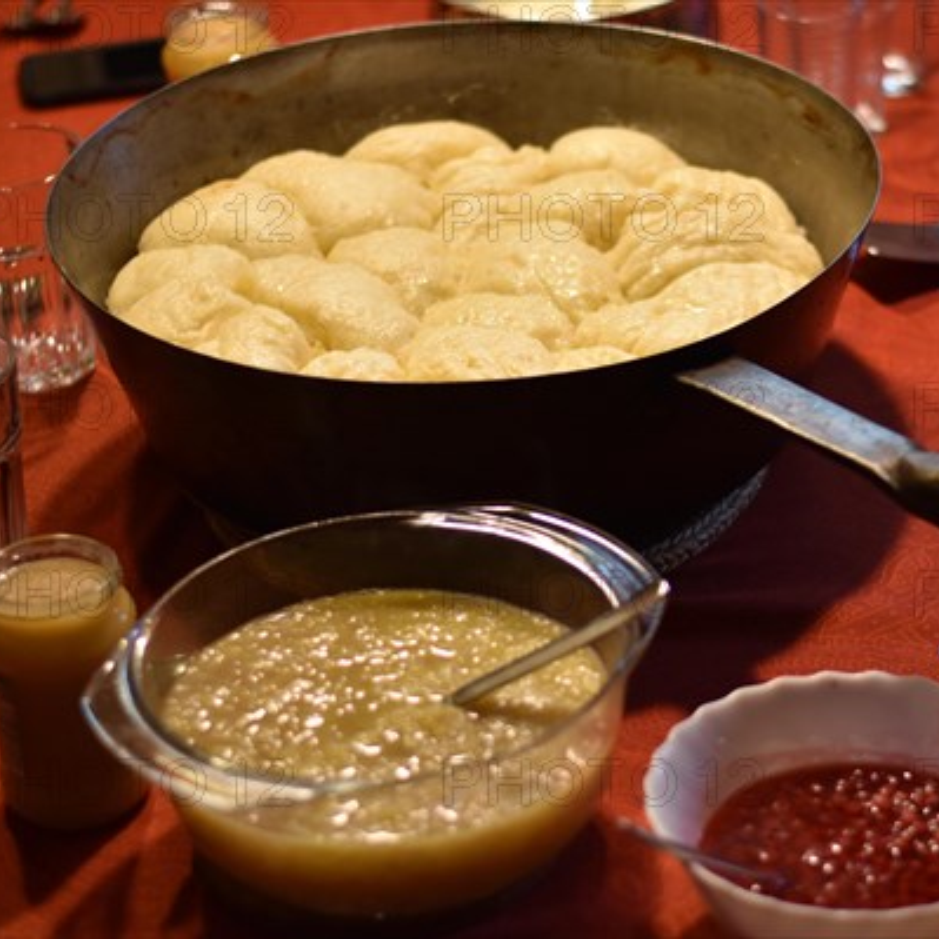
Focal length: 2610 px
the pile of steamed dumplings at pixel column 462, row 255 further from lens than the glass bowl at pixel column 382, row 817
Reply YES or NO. YES
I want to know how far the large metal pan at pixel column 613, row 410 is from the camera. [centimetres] 111.9 centimetres
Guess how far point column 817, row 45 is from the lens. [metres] 1.624 metres
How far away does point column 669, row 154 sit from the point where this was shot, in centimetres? 142.2 centimetres
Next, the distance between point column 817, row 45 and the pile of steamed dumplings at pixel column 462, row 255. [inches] 15.3 inches
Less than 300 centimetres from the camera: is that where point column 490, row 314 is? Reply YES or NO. YES
